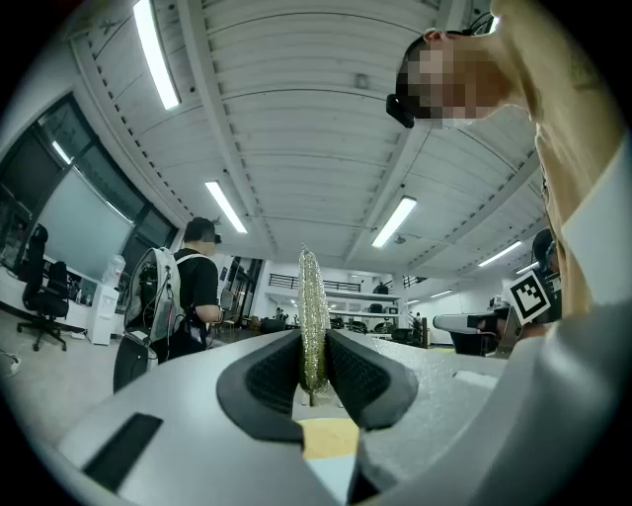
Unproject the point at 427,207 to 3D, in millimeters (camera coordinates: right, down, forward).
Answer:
(1757, -759, 1958)

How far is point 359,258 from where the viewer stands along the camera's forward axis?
3.869 metres

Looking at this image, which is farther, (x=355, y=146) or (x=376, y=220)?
(x=376, y=220)

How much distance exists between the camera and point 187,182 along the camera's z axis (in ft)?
6.429

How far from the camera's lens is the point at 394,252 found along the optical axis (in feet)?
11.123

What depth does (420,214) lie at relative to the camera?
2.139 m

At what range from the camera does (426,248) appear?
3018 mm

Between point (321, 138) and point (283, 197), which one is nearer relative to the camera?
point (321, 138)

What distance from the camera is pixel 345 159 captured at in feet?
5.142

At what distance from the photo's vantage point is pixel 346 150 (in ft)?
4.807

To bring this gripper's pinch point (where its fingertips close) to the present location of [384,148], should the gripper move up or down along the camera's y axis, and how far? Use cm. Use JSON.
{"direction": "up", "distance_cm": 123.5}

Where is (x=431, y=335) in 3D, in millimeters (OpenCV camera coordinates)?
(5011, 3460, 5022)

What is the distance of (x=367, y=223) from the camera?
2.309 m

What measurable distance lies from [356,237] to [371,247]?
73.8 centimetres

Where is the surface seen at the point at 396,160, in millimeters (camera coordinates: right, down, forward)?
(876, -1019, 1328)

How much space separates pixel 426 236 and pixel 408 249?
23.65 inches

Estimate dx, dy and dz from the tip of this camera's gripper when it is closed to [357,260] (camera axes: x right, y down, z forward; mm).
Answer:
(1158, 82, 3833)

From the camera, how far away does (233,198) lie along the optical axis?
2305 millimetres

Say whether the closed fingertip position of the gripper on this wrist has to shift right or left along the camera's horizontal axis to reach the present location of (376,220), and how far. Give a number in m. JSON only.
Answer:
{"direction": "right", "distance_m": 1.077}

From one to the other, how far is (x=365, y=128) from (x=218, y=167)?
1968 millimetres

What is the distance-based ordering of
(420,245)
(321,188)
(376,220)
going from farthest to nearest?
(420,245)
(376,220)
(321,188)

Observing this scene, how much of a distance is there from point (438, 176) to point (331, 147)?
1.423 meters

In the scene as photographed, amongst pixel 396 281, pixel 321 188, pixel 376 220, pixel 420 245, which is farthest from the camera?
pixel 396 281

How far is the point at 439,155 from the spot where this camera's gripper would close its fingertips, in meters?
2.171

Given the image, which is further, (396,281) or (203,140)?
(396,281)

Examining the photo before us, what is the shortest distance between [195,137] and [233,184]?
87.7cm

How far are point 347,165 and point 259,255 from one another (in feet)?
10.156
